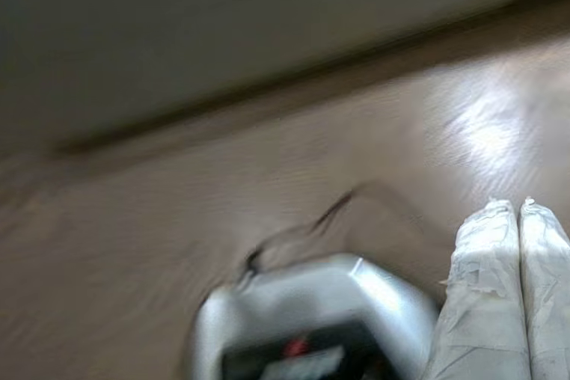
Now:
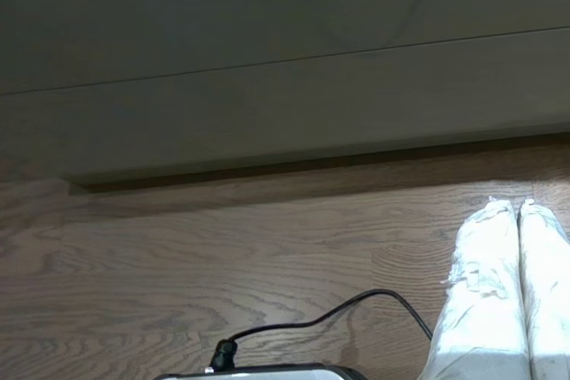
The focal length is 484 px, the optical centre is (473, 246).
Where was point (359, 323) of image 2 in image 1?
[353, 216]
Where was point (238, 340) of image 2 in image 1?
[259, 253]
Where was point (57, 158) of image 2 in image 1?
[43, 129]
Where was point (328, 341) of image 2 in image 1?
[331, 235]
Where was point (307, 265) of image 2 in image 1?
[294, 177]
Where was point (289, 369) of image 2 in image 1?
[311, 263]
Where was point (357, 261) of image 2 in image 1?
[337, 165]
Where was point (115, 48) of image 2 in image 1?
[79, 27]
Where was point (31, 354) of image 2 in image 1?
[87, 300]
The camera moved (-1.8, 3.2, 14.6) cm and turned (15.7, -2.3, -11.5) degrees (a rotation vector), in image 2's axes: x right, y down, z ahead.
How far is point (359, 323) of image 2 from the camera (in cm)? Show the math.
In image 1: (353, 216)
Lens distortion: small
Corrected for the turn = (353, 216) rotated by (-15.7, 2.3, 11.5) degrees = (367, 327)
Parallax in x = 367 - 359 = 8 px, too small to triangulate
Estimated depth: about 86.4 cm
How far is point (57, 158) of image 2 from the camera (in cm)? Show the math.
In image 1: (43, 129)
Lens distortion: too large to triangulate
Estimated depth: about 79.1 cm
